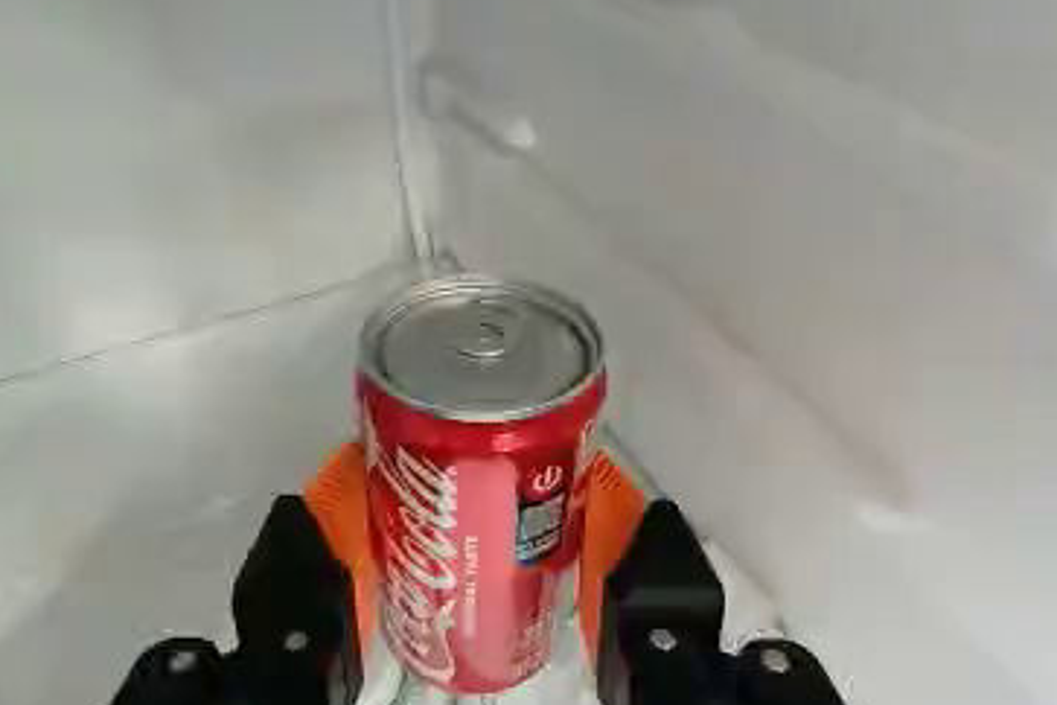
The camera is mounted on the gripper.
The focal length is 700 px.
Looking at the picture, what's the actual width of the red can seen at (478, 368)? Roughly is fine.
5 centimetres
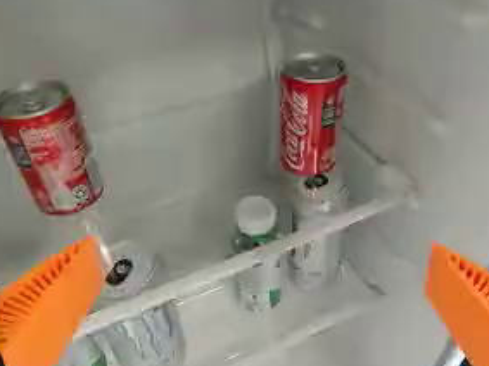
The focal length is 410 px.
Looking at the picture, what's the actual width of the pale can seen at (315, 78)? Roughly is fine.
5 centimetres
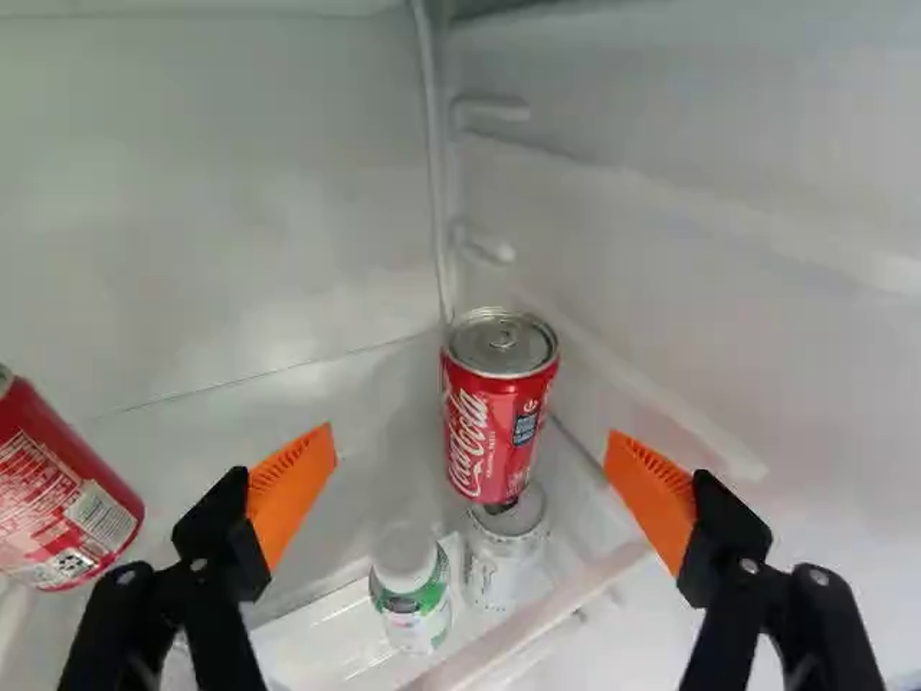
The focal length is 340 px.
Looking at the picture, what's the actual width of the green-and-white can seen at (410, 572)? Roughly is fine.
5 centimetres
